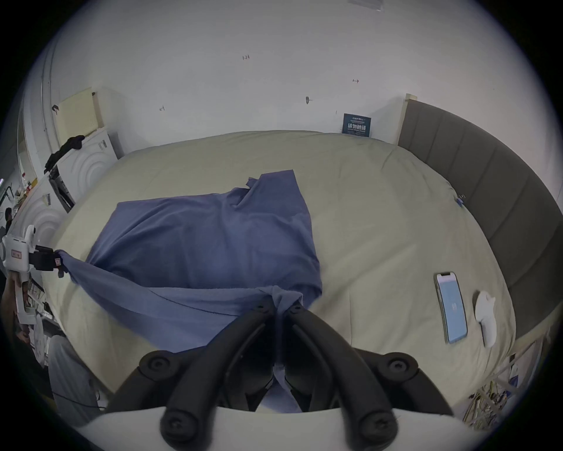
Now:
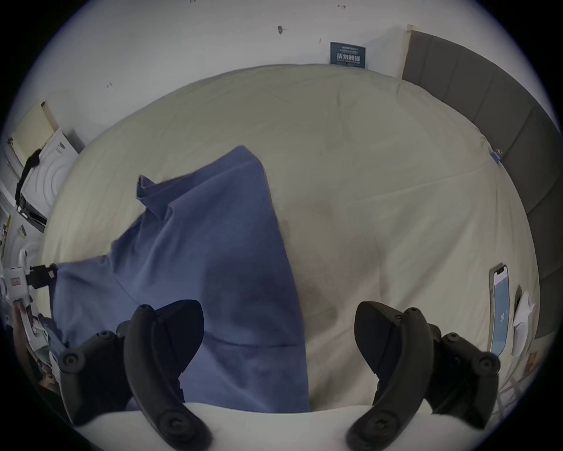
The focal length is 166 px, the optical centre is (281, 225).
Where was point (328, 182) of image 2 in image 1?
[326, 220]
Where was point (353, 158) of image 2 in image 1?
[340, 210]
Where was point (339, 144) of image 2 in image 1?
[334, 202]
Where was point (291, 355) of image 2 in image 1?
[304, 287]
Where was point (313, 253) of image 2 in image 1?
[316, 248]
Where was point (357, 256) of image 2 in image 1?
[336, 251]
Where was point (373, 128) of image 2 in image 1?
[356, 193]
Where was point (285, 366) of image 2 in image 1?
[302, 292]
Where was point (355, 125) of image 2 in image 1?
[345, 191]
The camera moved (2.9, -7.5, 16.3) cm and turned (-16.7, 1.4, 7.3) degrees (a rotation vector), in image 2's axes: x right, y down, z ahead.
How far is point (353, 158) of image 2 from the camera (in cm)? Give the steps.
Match in image 1: (340, 210)
Lens distortion: too large to triangulate
Depth ≈ 16.6 cm
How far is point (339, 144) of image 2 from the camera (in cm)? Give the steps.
Match in image 1: (334, 202)
Lens distortion: too large to triangulate
Depth ≈ 17.9 cm
